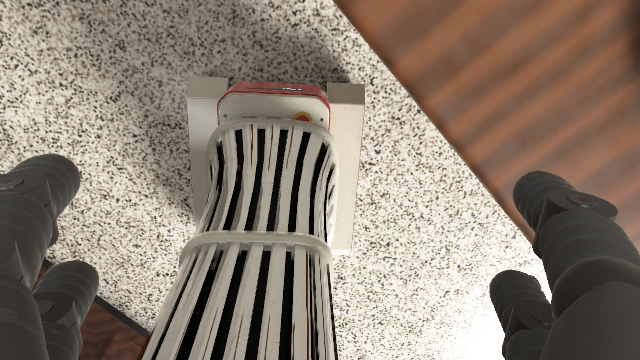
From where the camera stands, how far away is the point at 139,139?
1.270 m

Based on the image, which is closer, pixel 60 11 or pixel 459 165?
pixel 60 11

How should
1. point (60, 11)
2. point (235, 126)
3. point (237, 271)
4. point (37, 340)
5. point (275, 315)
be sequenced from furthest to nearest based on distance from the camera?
point (60, 11)
point (235, 126)
point (237, 271)
point (275, 315)
point (37, 340)

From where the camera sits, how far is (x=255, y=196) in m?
0.862

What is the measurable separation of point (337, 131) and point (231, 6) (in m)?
0.450

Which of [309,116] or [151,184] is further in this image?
[151,184]

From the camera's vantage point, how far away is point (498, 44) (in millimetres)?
427

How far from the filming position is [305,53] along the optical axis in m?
1.191

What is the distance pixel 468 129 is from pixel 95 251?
136.8 centimetres

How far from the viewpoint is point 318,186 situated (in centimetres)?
89.4

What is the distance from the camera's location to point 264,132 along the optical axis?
3.315ft

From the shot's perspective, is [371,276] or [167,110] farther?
[371,276]

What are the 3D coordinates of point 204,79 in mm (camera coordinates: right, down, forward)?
(-313, -272, 1119)

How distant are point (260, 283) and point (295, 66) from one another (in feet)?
2.509

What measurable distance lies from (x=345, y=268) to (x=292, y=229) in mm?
763

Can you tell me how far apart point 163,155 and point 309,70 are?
526 mm

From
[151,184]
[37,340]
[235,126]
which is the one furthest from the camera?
[151,184]

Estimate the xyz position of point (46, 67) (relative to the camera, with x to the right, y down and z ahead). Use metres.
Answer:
(-0.780, -0.321, 1.180)

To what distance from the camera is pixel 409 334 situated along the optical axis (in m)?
1.608

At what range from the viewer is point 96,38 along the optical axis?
115.5cm

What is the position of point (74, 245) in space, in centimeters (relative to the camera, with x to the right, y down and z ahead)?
(-83.3, 22.2, 140.3)

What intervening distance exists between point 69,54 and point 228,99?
1.775ft

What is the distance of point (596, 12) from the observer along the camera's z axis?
16.49 inches
